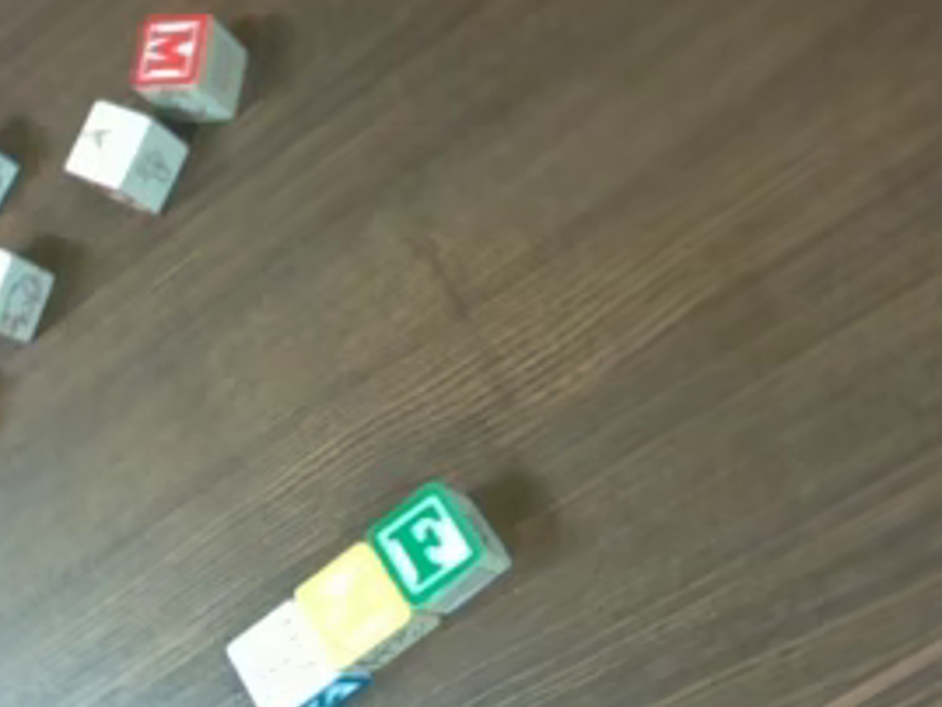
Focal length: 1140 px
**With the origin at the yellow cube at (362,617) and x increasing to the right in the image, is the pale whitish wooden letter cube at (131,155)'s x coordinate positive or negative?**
negative

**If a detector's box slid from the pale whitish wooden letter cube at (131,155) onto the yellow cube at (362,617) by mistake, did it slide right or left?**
right

